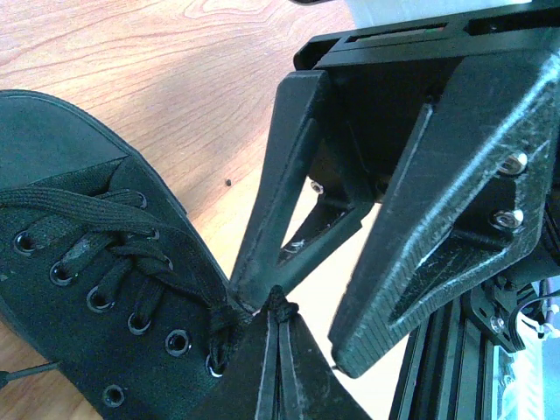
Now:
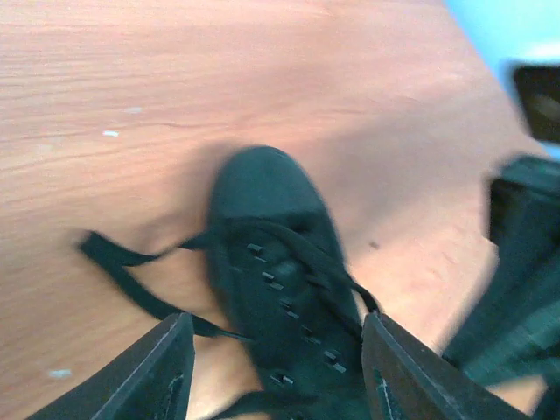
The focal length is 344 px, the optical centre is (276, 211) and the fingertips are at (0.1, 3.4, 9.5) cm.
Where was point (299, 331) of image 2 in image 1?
[127, 324]
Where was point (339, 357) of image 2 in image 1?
[185, 336]
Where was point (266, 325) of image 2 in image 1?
[72, 335]
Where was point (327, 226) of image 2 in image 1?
[143, 176]
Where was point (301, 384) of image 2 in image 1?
[144, 392]
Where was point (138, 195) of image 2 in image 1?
out of view
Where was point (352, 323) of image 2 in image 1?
[195, 288]
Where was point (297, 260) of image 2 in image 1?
[95, 232]
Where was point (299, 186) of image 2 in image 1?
[81, 135]
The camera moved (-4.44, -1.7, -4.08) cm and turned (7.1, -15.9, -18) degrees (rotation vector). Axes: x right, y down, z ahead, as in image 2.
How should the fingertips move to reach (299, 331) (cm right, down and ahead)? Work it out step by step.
In image 1: (127, 324)
Lens distortion: small
Corrected for the turn = (127, 324) rotated by (-7.1, 15.9, 18) degrees = (194, 325)
Disparity in x = 194 − 299 = -105 px
Pixels from centre = 194 − 276 = -82 px
Depth = (focal length × move right − pixels from centre × move ahead) / disparity = (344 × (-4.44) − (-82) × (-4.08)) / (-105) = (-1527.36 − 334.56) / (-105) = -1861.92 / (-105) = 17.7 cm
Right of the camera = (x − centre x) × depth / focal length = (299 − 276) × 17.7 / 344 = 1.2 cm
Down from the camera = (y − centre y) × depth / focal length = (331 − 211) × 17.7 / 344 = 6.2 cm
Offset = (right, down, depth) − fingertips = (1.2, 6.2, 17.7) − (0.1, 3.4, 9.5) = (1.1, 2.8, 8.2) cm
Between the fingers? no
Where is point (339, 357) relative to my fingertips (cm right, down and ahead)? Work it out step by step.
In image 1: (185, 336)
Lens distortion: small
Corrected for the turn = (185, 336) rotated by (-7.1, 15.9, 18) degrees = (239, 358)
Disparity in x = 239 − 339 = -100 px
Pixels from centre = 239 − 276 = -37 px
Depth = (focal length × move right − pixels from centre × move ahead) / disparity = (344 × (-4.44) − (-37) × (-4.08)) / (-100) = (-1527.36 − 150.96) / (-100) = -1678.32 / (-100) = 16.8 cm
Right of the camera = (x − centre x) × depth / focal length = (339 − 276) × 16.8 / 344 = 3.1 cm
Down from the camera = (y − centre y) × depth / focal length = (357 − 211) × 16.8 / 344 = 7.1 cm
Offset = (right, down, depth) − fingertips = (3.1, 7.1, 16.8) − (0.1, 3.4, 9.5) = (3.0, 3.7, 7.3) cm
Between the fingers? no
